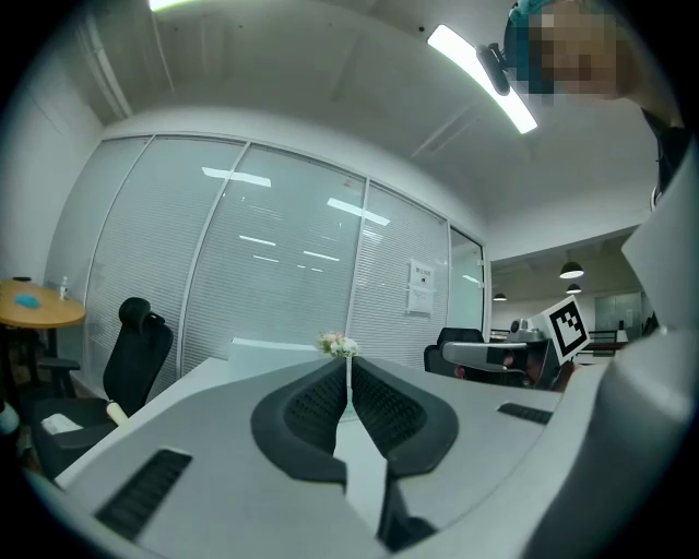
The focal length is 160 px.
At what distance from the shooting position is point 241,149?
1065 mm

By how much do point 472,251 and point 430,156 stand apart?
1.636 m

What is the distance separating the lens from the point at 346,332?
1.216 meters

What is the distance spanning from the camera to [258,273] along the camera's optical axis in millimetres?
1048

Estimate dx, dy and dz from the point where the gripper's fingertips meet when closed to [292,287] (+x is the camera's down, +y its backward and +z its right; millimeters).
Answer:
(14, -1016, -417)

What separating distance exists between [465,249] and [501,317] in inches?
108.22

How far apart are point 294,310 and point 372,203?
1.195 m

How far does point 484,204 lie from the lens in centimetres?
263.0

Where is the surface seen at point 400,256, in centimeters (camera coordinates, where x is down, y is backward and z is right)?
(-21.3, -154.4, 48.2)

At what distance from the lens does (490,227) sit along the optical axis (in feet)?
8.083

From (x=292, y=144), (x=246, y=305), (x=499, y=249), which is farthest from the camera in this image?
(x=499, y=249)

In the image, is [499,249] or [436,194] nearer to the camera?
[436,194]

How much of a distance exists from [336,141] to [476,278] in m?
2.676

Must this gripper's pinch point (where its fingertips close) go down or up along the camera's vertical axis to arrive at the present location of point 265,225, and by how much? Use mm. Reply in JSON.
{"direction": "up", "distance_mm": 440}

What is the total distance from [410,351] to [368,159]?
203.6 centimetres

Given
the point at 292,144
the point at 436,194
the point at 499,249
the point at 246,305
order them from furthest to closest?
the point at 499,249 → the point at 436,194 → the point at 292,144 → the point at 246,305

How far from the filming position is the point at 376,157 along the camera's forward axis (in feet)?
5.337

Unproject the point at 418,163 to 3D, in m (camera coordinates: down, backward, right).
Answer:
(-1.610, -1.937, 0.959)

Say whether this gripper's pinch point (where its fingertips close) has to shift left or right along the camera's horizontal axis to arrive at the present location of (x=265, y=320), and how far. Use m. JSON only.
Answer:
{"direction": "left", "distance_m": 0.577}

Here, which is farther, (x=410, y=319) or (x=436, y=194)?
(x=436, y=194)

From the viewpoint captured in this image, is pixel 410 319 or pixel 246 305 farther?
pixel 410 319

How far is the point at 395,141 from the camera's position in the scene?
182.5 centimetres

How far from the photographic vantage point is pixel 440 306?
66.64 inches

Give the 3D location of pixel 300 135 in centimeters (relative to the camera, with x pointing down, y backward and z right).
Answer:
(-140.4, -129.2, -48.5)

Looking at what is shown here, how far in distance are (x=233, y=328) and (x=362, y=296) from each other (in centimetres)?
97.2

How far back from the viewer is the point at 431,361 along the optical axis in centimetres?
119.6

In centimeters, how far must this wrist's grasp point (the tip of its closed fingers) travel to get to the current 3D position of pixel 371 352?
132.5
